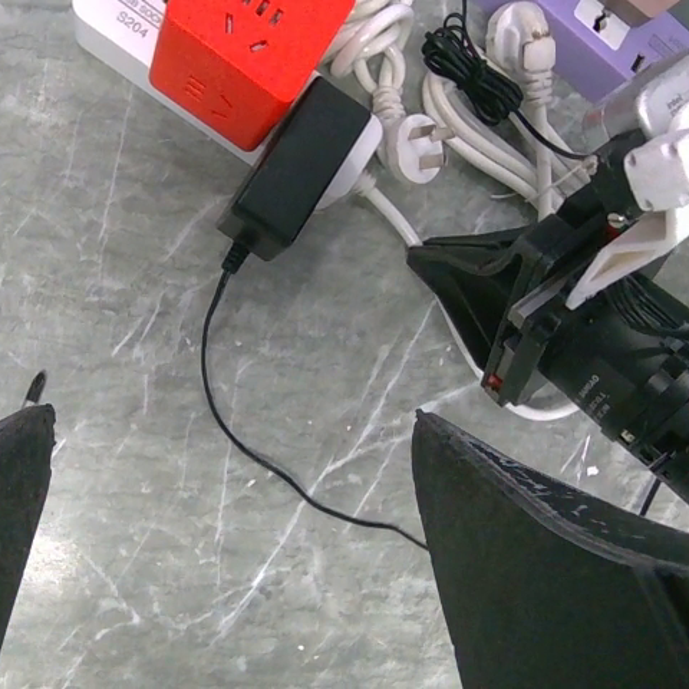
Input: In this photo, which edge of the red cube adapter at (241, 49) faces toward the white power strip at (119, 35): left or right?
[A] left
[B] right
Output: [A] left
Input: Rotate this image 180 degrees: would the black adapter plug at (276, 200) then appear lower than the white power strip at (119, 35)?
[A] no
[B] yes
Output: [A] no
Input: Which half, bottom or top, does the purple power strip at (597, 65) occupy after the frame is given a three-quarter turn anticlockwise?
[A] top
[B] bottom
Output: [B] bottom
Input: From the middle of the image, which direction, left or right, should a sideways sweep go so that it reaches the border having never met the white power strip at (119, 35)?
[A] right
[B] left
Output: [A] right
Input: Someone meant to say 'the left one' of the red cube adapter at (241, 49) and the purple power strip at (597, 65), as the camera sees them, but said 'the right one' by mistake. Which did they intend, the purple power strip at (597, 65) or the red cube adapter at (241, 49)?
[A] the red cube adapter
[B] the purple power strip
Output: [A] the red cube adapter
